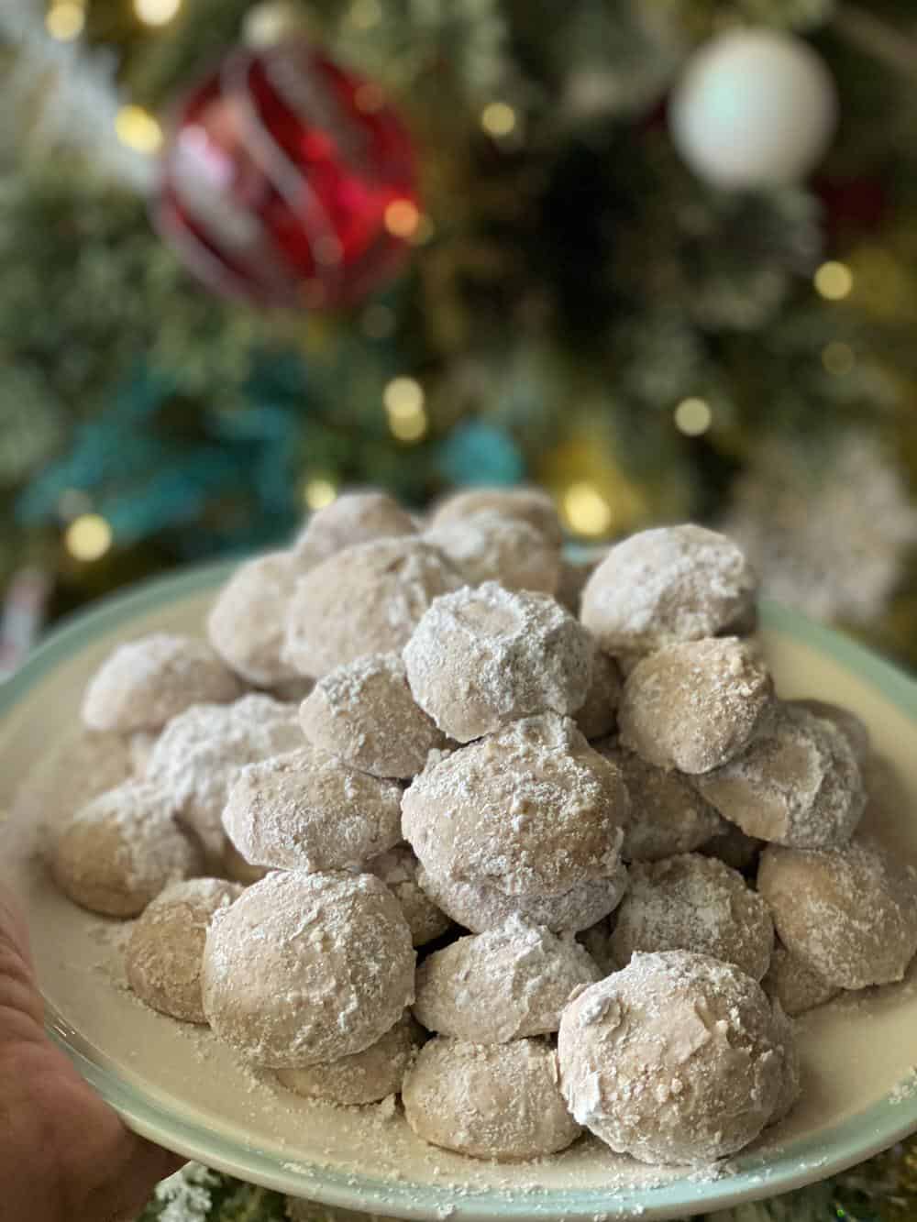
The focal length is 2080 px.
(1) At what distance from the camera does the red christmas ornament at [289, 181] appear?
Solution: ~0.788 metres
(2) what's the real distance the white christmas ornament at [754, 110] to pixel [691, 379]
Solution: ~0.135 metres
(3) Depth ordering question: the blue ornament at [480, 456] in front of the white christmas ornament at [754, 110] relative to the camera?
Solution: no
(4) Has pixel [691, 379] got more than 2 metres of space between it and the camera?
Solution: no
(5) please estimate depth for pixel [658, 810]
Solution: ~0.607 metres
